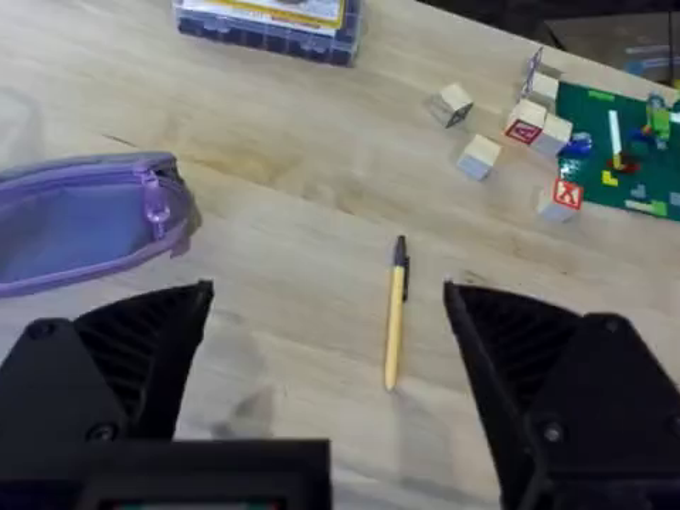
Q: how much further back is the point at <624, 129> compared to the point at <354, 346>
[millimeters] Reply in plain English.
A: The camera's distance to the point at <624, 129> is greater than its distance to the point at <354, 346> by 154 mm.
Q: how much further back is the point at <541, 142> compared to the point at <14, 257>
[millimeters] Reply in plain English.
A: The camera's distance to the point at <541, 142> is greater than its distance to the point at <14, 257> by 198 mm.
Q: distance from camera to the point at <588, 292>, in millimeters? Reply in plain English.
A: Measured from the camera, the point at <588, 292> is 527 mm away.
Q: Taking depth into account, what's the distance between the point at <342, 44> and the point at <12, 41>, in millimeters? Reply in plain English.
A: The distance of the point at <342, 44> from the point at <12, 41> is about 337 mm.
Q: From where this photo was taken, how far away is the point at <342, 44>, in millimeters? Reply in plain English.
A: Looking through the camera, the point at <342, 44> is about 553 mm away.
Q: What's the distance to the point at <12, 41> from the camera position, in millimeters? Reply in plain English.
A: The distance between the camera and the point at <12, 41> comes out to 510 mm.
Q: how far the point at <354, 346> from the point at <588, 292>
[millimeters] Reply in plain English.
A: The real-world distance between the point at <354, 346> and the point at <588, 292> is approximately 249 mm.
